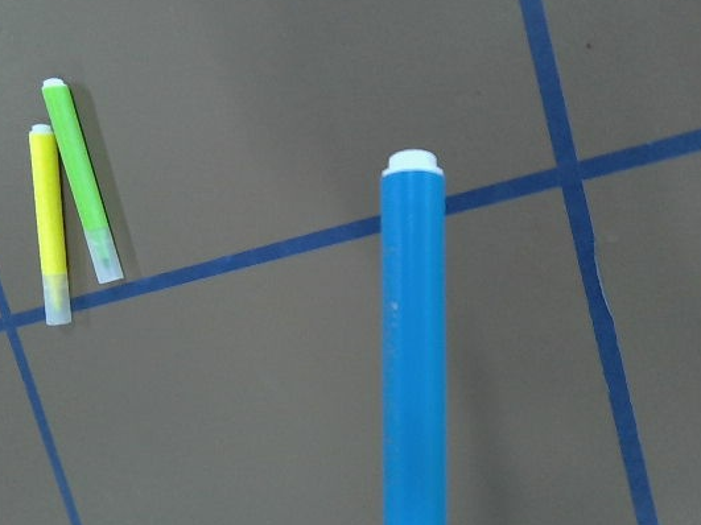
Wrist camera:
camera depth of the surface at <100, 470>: 439 millimeters
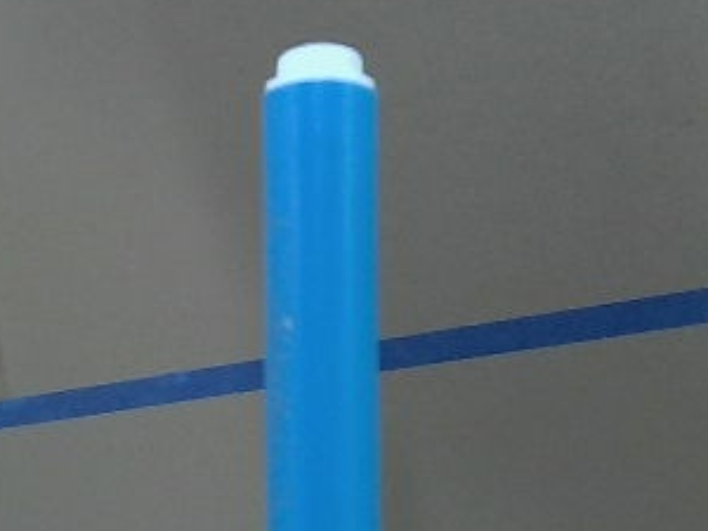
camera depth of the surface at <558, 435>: 336 millimeters
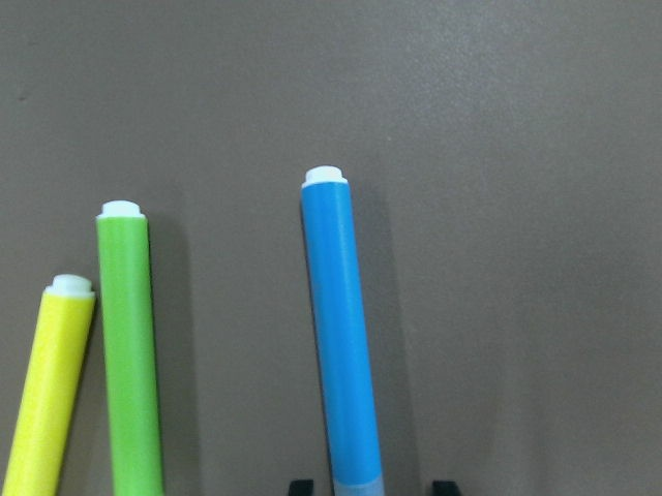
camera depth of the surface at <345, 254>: 152 millimeters
